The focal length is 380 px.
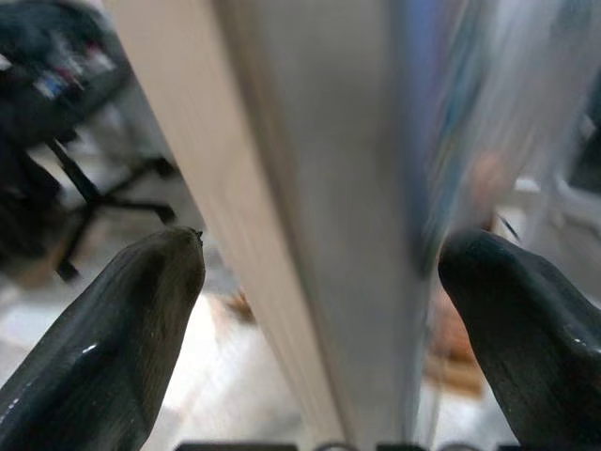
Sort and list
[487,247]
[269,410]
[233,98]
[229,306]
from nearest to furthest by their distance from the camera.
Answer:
[233,98] < [487,247] < [269,410] < [229,306]

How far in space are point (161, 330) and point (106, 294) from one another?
1.4 cm

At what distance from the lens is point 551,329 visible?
0.203ft

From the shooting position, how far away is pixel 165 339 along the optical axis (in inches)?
3.06

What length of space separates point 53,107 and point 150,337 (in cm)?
107.2

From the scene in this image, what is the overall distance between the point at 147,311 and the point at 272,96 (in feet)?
0.146

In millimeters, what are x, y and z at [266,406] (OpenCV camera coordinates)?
(-79, 378, 804)

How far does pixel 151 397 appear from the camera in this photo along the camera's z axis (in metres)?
0.073

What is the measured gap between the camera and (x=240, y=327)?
3.092 feet

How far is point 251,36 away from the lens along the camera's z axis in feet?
0.200

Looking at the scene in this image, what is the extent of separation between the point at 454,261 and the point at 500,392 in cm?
3.0

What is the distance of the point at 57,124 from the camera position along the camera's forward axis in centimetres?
89.9

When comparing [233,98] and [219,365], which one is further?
[219,365]

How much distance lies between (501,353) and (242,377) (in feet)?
2.827

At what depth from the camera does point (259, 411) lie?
0.802m

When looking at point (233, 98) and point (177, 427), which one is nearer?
point (233, 98)

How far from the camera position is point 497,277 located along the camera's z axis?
0.078 m

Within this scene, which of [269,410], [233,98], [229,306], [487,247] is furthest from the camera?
[229,306]

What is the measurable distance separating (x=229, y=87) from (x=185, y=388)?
94.3 cm

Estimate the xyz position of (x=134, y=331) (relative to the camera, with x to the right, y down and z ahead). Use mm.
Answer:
(-29, 18, 64)

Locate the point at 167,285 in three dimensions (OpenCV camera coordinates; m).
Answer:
(-0.028, 0.012, 0.077)

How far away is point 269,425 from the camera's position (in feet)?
2.556

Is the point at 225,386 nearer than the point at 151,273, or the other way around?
the point at 151,273
